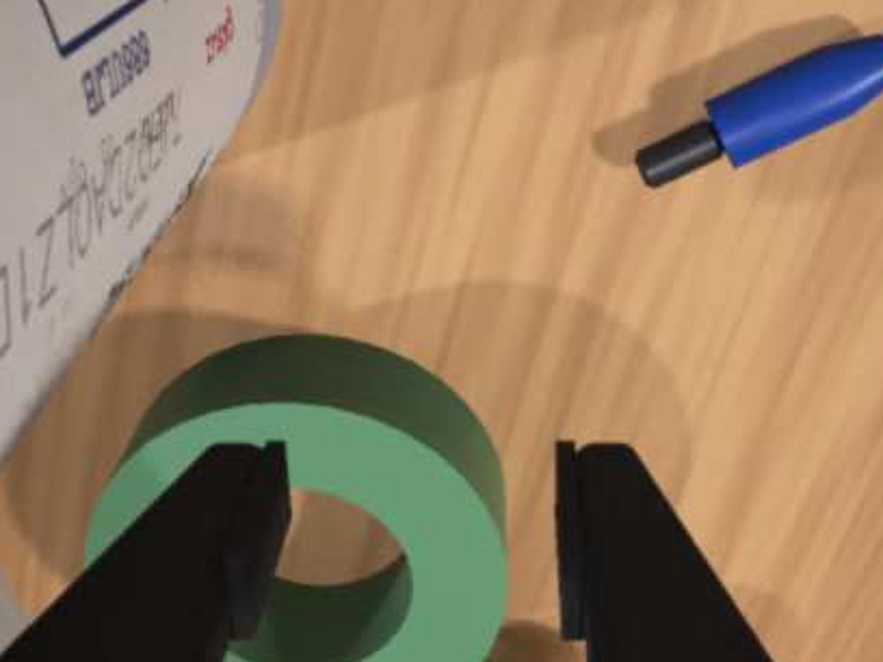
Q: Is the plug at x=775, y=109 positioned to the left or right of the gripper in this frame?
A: Right.
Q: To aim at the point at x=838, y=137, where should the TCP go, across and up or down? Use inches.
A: Right: 2.1 inches, then up: 1.0 inches.
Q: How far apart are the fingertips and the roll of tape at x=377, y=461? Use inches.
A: 1.1 inches.
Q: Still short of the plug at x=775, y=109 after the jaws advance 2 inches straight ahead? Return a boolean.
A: False
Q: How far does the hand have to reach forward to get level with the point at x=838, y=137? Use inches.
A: 1.7 inches.
